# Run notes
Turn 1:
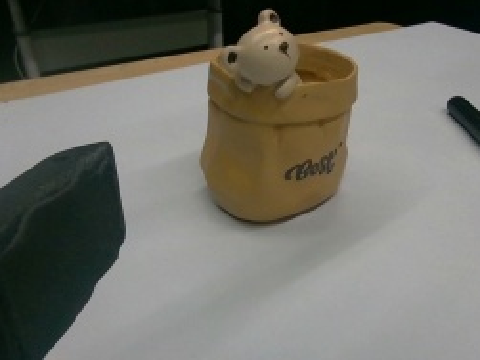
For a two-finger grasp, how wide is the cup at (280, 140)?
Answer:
~7.3 cm
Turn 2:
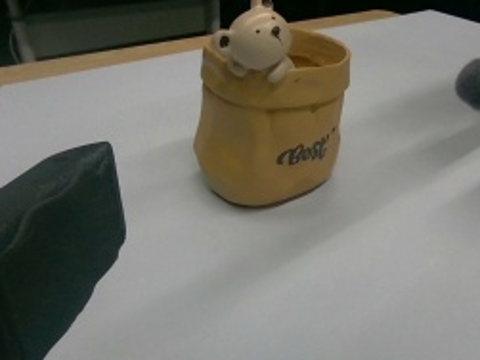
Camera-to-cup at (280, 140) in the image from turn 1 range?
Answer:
~20.1 cm
